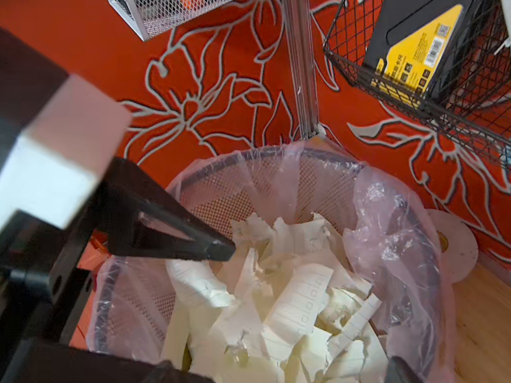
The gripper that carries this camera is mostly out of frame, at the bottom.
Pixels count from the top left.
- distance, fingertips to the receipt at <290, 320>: 0.174 metres
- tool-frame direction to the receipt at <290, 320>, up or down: down
